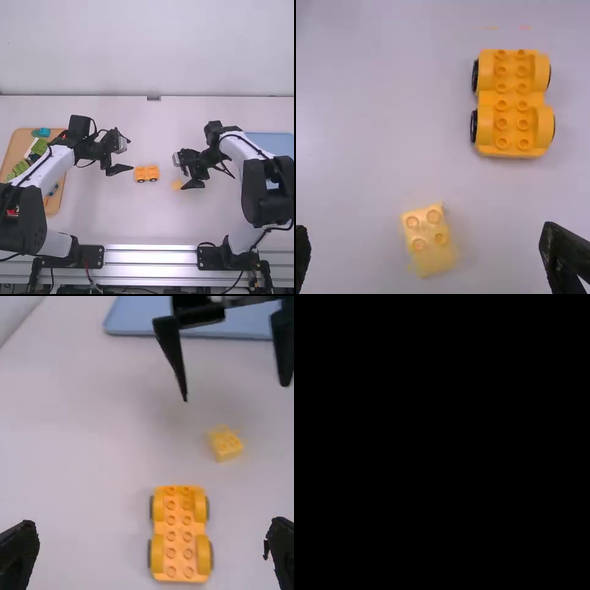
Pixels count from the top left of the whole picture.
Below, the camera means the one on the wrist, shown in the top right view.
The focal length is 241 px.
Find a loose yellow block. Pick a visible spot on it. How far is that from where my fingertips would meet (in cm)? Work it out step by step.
Where the fingertips would meet: pixel (423, 238), depth: about 9.5 cm
Loose yellow block: pixel (429, 239), depth: about 16.9 cm
Forward = object depth - fingertip depth = 16.9 - 9.5 = 7.4 cm
Right of the fingertips: about 0.5 cm
Down from the fingertips: about 2.8 cm
Total distance = sqrt(forward^2 + right^2 + down^2) = sqrt(7.4^2 + 0.5^2 + 2.8^2) = 7.9 cm
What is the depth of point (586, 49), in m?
0.23
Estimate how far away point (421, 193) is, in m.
0.20
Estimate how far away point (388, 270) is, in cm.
18.4
